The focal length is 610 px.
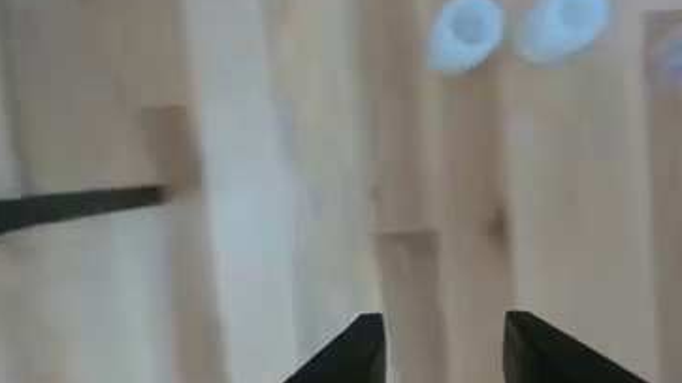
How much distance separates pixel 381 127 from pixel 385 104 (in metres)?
0.013

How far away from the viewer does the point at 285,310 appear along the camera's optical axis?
360mm

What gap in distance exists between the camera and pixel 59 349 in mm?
362

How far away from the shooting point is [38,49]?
355 mm

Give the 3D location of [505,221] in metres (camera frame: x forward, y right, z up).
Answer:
(0.356, 0.098, -0.018)

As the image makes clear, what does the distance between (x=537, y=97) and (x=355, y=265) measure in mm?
145

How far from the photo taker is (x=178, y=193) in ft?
1.173

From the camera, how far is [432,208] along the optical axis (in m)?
0.356

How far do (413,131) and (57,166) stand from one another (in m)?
0.203

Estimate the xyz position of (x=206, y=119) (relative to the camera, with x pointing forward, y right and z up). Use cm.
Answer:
(35.6, -7.5, 4.0)

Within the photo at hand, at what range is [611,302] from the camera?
0.357 meters

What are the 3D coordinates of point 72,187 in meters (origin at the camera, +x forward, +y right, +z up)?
(0.358, -0.151, 0.001)

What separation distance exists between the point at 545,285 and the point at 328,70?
0.180 m

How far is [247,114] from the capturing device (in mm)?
355

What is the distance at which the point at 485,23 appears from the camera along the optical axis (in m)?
0.294

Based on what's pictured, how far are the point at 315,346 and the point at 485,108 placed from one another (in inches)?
6.76

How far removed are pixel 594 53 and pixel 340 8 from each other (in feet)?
0.491

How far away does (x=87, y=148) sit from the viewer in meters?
0.357
